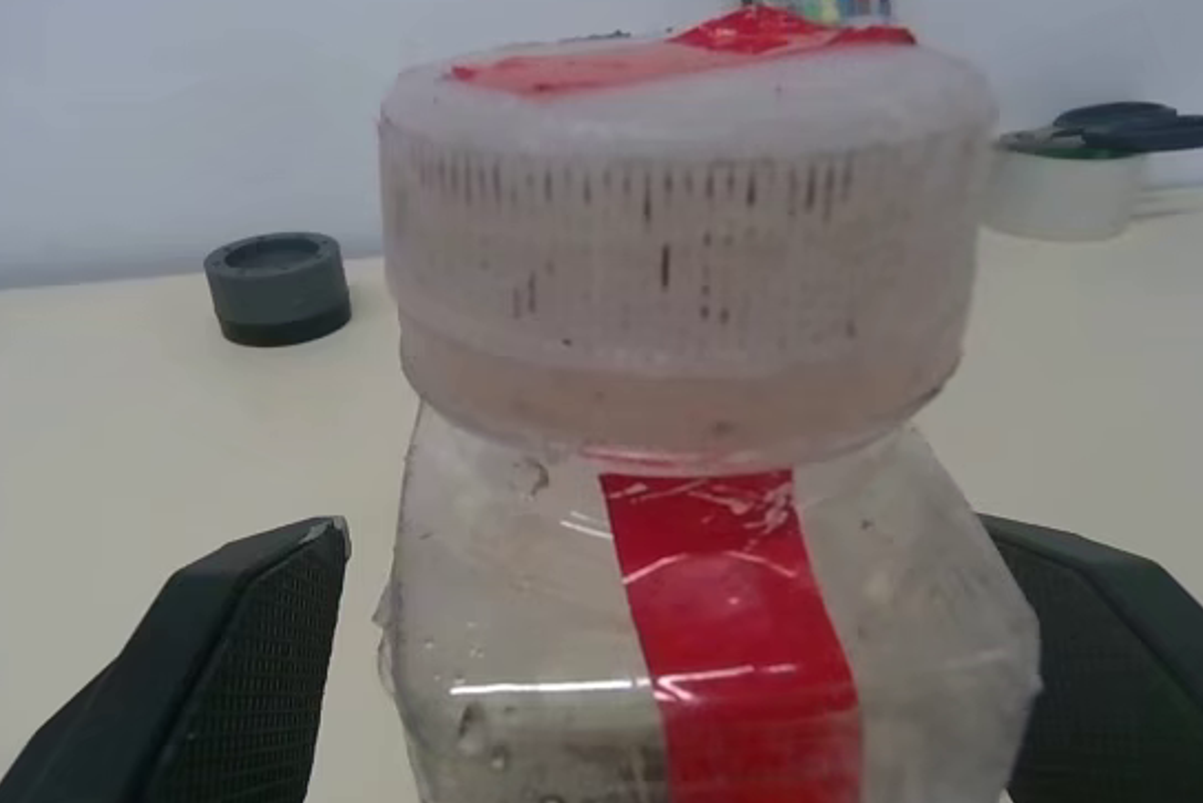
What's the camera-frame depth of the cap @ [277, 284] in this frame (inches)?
Somewhere near 15.5 in.

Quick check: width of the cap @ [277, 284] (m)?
I'd put it at 0.061 m.

